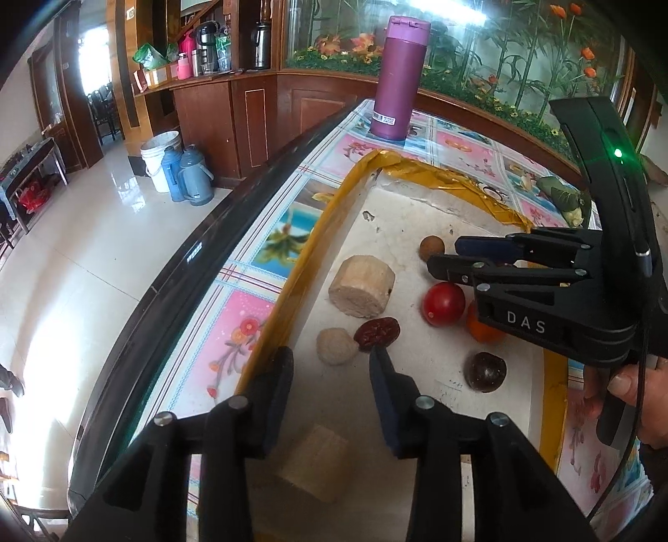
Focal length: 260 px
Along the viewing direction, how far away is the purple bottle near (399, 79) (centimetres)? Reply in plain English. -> It's roughly 27.4 cm from the lens.
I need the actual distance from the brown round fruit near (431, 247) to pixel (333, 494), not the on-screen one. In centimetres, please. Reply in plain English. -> I get 17.9 cm.
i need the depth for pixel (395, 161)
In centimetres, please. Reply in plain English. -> Somewhere near 21.4 cm.
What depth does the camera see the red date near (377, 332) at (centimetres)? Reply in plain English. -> Around 14.6 cm.
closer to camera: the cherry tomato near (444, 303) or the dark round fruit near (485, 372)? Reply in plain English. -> The nearer one is the dark round fruit.
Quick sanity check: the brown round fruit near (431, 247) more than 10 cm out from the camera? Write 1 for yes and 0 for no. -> 1
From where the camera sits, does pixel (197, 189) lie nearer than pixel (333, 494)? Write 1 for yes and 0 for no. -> 0
